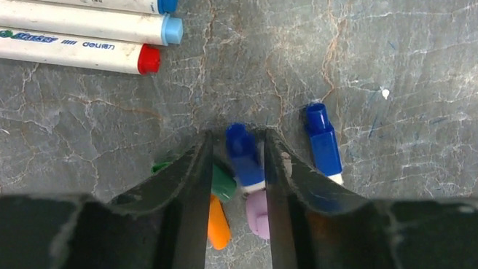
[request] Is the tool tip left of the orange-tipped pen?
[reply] no
